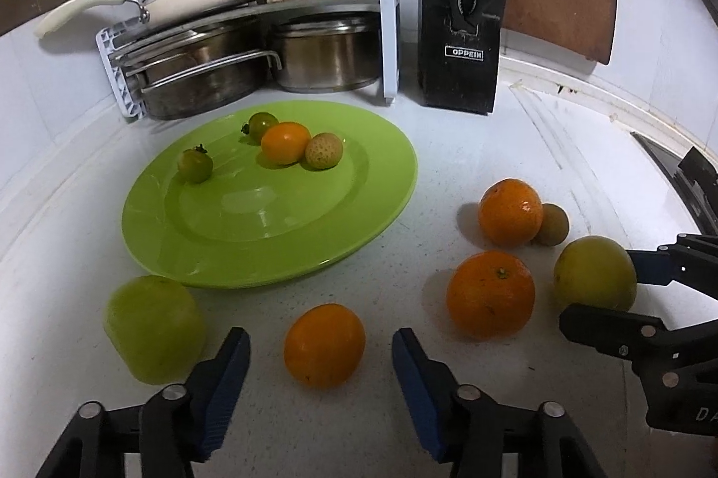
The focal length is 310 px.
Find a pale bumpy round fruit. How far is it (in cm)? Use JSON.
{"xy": [324, 151], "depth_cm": 20.8}
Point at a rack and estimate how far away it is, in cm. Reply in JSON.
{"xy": [388, 27], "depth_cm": 22.4}
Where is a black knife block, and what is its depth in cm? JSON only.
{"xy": [461, 27], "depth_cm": 22.4}
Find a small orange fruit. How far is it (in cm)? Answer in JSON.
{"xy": [285, 142], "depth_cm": 21.2}
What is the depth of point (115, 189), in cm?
26.0
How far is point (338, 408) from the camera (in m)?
0.119
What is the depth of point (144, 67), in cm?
28.3
